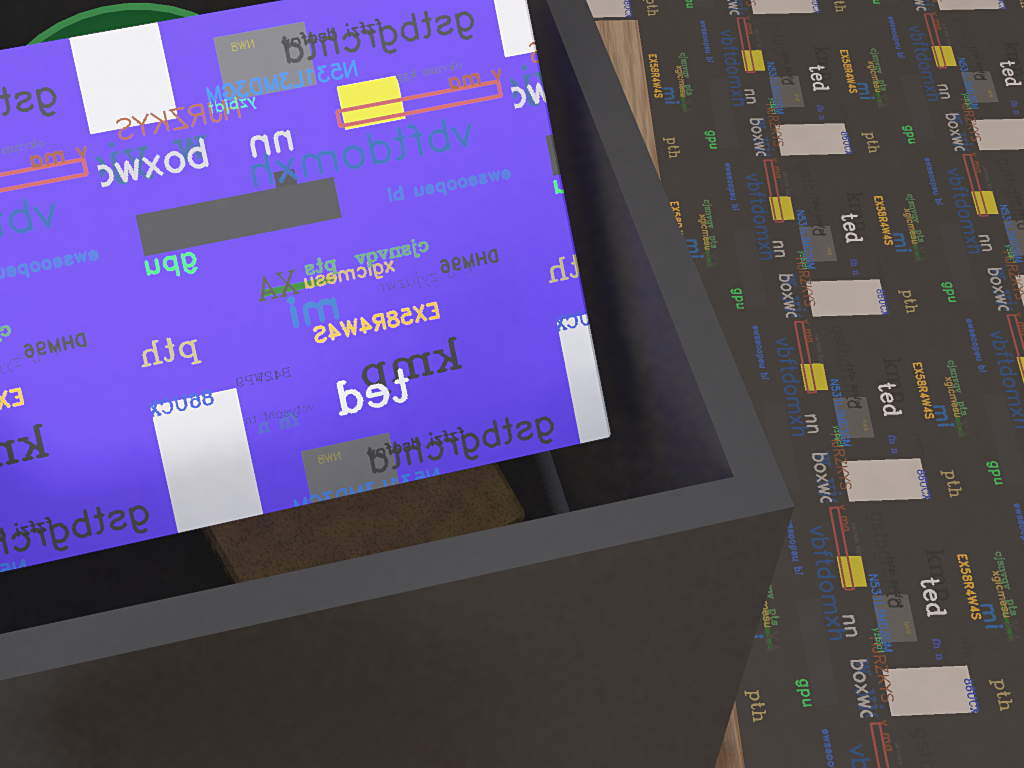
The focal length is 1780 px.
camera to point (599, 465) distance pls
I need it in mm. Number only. 663
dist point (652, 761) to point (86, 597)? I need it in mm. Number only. 241
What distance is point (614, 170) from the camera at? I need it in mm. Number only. 557
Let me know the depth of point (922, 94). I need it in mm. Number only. 2191
